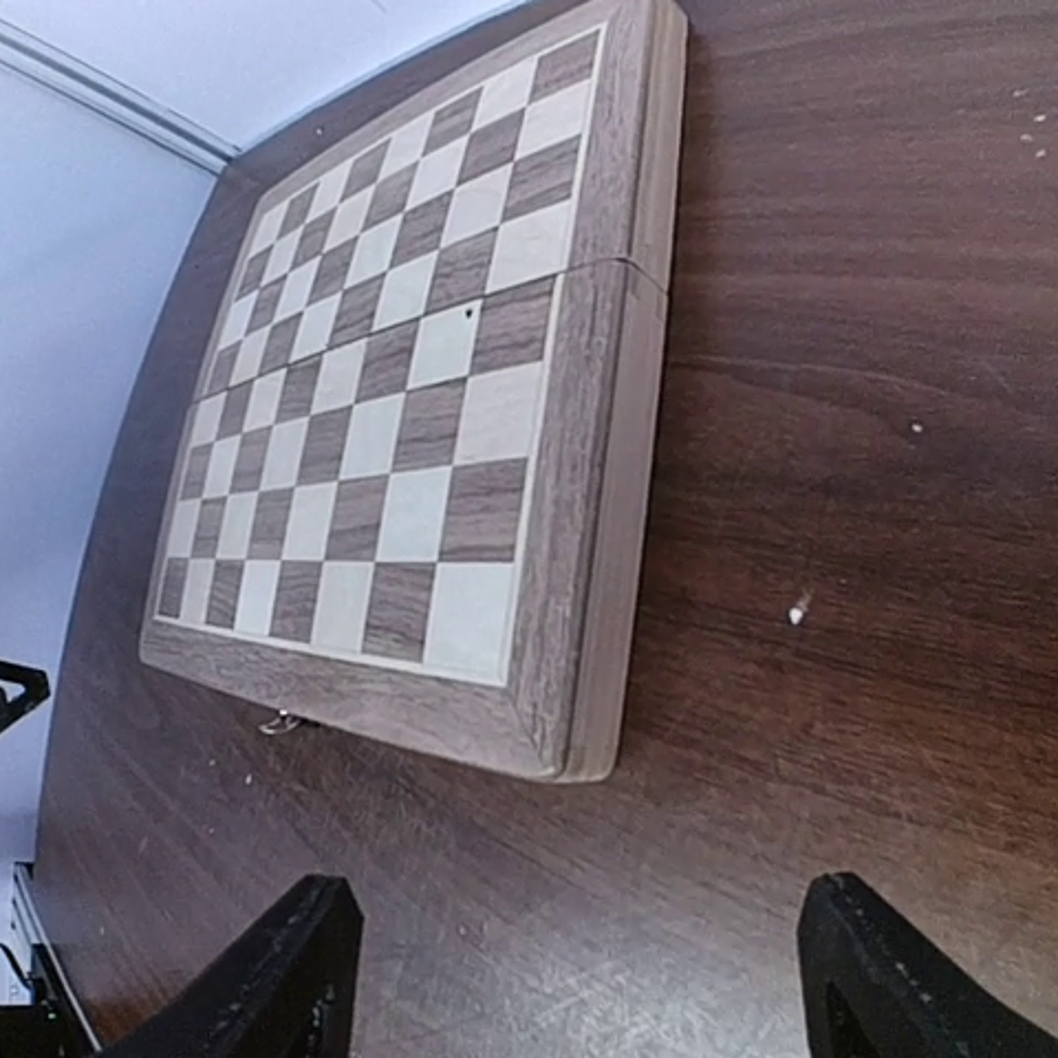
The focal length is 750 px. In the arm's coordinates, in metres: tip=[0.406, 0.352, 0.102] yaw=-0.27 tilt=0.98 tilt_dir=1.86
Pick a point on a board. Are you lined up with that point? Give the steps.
Board: pixel (402, 538)
Spot straight below the gripper: (808, 863)
Error right in the picture ≈ -0.111 m
Error up in the picture ≈ 0.098 m
Picture right, in the arm's axes = (cos(yaw), sin(yaw)) = (cos(-0.27), sin(-0.27)) = (0.964, -0.267)
Picture up, in the arm's axes = (-sin(yaw), cos(yaw)) = (0.267, 0.964)
Move = error right × picture right + error up × picture up = -0.111 × (0.964, -0.267) + 0.098 × (0.267, 0.964) = (-0.081, 0.124) m
Goal = tip + move = (0.406, 0.352) + (-0.081, 0.124) = (0.325, 0.476) m
Length of the move = √((-0.081)² + 0.124²) = 0.148 m
Lined up (within 0.02 m)? 0.148 ≥ 0.02, so no
